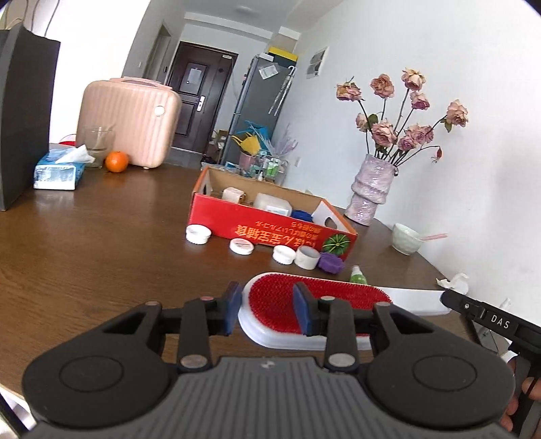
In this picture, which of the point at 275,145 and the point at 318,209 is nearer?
the point at 318,209

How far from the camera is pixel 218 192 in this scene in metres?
0.630

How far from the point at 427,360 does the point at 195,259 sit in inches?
13.55

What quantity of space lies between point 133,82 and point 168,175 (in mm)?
313

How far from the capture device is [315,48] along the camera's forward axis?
2.262m

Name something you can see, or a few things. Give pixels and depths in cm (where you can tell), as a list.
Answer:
- red cardboard box [271, 233]: 45.4 cm
- pink case [128, 118]: 56.0 cm
- black bag [20, 118]
- purple lid [330, 262]: 44.5 cm
- tissue pack [59, 171]: 36.4 cm

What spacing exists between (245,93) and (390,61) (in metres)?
2.165

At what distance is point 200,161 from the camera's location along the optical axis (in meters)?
4.153

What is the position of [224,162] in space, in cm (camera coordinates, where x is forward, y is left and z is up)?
(324.6, 59.3, 83.4)

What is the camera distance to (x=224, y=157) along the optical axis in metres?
3.213

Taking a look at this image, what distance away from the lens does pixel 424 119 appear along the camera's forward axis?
83.3 centimetres

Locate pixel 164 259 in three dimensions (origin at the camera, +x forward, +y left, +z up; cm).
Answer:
(33.4, 14.8, -4.7)

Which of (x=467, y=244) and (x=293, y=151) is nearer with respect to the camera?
(x=467, y=244)

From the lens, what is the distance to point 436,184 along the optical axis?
2.483 ft

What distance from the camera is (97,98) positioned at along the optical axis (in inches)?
19.86

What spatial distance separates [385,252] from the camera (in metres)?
0.658

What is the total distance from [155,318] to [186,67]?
5.064m
